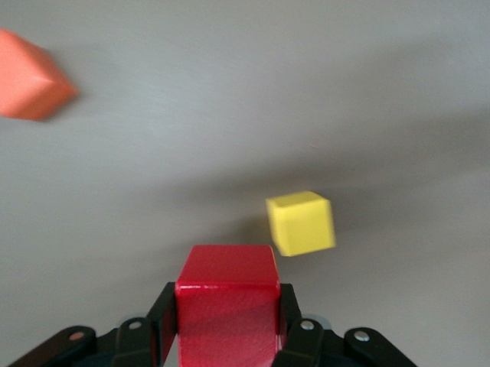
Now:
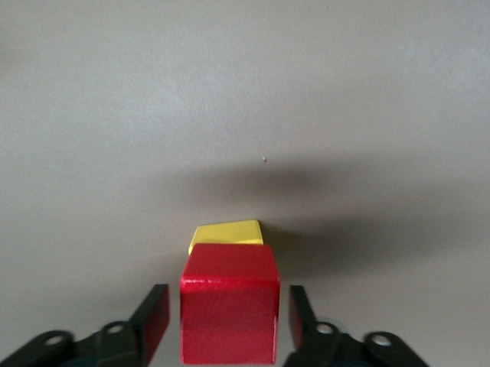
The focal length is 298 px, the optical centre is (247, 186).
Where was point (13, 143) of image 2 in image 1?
[124, 144]
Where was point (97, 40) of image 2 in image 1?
[187, 62]
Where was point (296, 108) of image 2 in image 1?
[333, 103]
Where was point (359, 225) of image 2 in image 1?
[382, 187]
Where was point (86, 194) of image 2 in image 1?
[181, 180]
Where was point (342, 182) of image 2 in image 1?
[368, 156]
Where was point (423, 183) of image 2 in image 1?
[425, 152]
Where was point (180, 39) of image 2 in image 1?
[247, 58]
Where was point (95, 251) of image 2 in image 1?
[188, 223]
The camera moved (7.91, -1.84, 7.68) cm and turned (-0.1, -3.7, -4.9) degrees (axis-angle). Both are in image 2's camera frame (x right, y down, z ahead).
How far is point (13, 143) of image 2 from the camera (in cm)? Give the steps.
Match in image 1: (124, 144)
Lens distortion: small
With the camera's turn undone = (124, 144) rotated by (0.1, 3.7, 4.9) degrees = (150, 135)
Shift in x = 150 - 13 = 137 px
Pixels from centre = 150 - 247 = -97 px
Depth = (focal length · move right - pixels from centre · move ahead) / shift = (298 · 7.91 - (-97) · 7.68) / 137 = (2357.18 - (-744.96)) / 137 = 3102.14 / 137 = 22.6 cm
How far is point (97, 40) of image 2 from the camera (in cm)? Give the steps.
Match in image 1: (187, 62)
Lens distortion: small
With the camera's turn undone = (187, 62) rotated by (0.1, 3.7, 4.9) degrees = (217, 59)
Shift in x = 217 - 97 = 120 px
Pixels from centre = 217 - 247 = -30 px
Depth = (focal length · move right - pixels from centre · move ahead) / shift = (298 · 7.91 - (-30) · 7.68) / 120 = (2357.18 - (-230.4)) / 120 = 2587.58 / 120 = 21.6 cm
